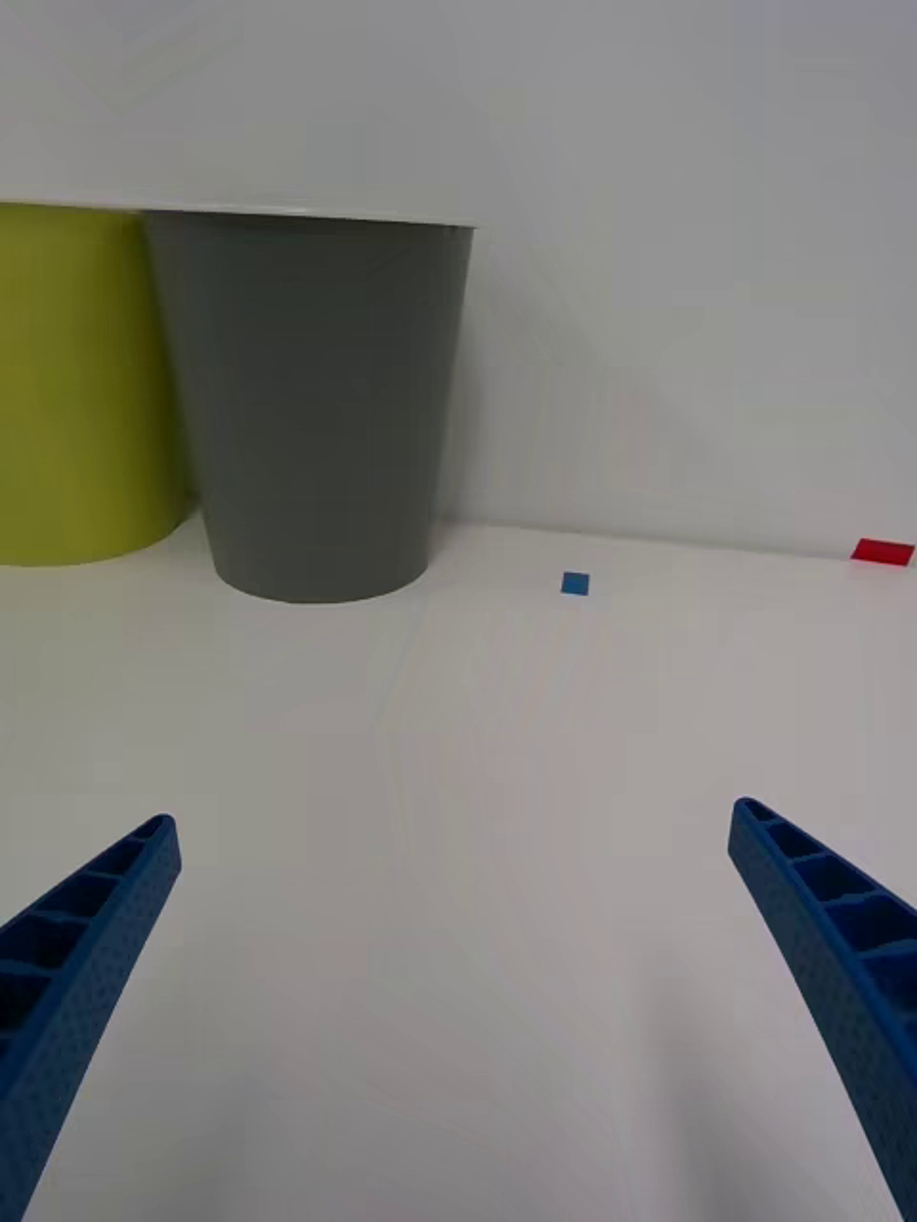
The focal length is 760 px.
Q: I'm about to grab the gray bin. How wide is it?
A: 16.3 centimetres.
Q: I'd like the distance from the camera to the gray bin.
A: 42.8 centimetres.
